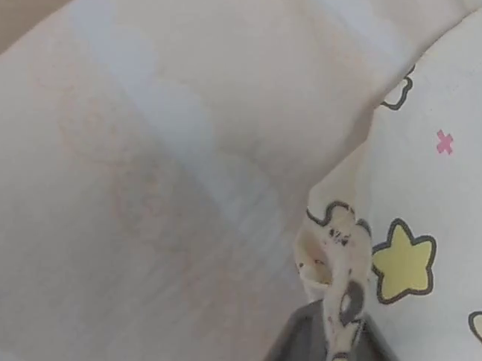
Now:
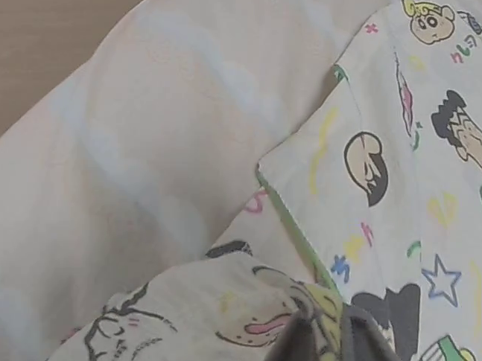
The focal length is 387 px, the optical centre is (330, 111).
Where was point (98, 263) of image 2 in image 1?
[304, 74]
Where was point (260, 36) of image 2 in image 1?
out of view
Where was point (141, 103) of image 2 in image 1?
out of view
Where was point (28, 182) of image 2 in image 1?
out of view
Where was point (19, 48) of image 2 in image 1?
out of view
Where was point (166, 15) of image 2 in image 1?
out of view
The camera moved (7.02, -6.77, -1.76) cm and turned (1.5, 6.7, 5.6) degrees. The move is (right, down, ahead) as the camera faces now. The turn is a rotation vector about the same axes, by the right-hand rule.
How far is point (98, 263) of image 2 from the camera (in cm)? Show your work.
Match in image 1: (304, 74)
Lens distortion: too large to triangulate
Depth ≈ 13.6 cm
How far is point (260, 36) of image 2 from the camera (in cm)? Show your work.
Match in image 1: out of view, so can't triangulate
Depth ≈ 22.2 cm
